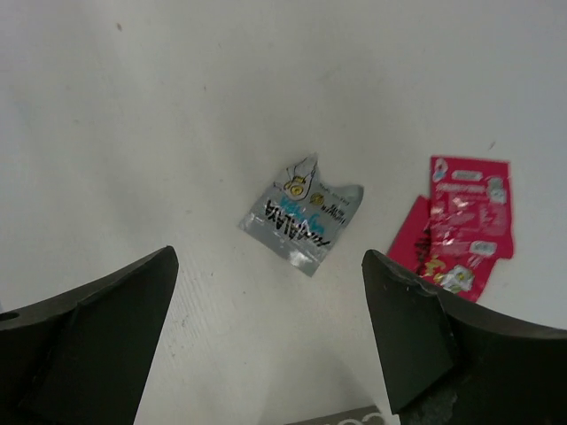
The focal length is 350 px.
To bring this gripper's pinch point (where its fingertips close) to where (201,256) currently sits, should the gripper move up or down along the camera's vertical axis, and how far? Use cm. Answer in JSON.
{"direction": "down", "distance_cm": 2.2}

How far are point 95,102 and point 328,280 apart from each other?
29.7 cm

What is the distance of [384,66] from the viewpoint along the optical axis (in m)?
0.366

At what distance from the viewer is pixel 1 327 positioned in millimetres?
65

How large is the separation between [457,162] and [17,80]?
0.457 m

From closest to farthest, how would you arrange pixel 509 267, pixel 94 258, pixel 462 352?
pixel 462 352
pixel 94 258
pixel 509 267

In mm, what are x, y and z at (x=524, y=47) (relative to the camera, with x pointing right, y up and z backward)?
(264, 188, -378)

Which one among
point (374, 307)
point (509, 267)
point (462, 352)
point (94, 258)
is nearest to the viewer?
point (462, 352)

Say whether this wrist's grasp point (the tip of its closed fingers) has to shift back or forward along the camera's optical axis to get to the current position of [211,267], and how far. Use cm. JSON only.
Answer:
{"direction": "forward", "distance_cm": 20.1}

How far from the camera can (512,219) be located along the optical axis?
0.370m

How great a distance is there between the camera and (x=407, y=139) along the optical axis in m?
0.367

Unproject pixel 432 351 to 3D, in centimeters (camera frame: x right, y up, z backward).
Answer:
(3.5, -3.2, -8.2)

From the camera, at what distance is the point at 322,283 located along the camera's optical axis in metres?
0.358

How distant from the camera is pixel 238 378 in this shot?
35.0 cm

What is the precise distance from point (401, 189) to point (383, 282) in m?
0.267

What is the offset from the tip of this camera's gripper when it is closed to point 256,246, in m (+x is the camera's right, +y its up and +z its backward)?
(-0.021, -0.013, -0.205)

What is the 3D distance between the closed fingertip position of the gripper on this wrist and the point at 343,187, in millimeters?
215

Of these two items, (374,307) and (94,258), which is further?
(94,258)

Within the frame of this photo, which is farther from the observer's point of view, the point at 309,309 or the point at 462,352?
the point at 309,309

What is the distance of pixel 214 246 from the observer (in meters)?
0.351

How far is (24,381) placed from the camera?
0.205 feet

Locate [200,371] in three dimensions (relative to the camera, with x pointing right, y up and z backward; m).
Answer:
(-0.084, -0.155, -0.348)

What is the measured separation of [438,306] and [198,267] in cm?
29.4

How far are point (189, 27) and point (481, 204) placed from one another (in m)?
0.354

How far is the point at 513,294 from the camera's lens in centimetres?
37.3

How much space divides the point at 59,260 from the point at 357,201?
0.986ft
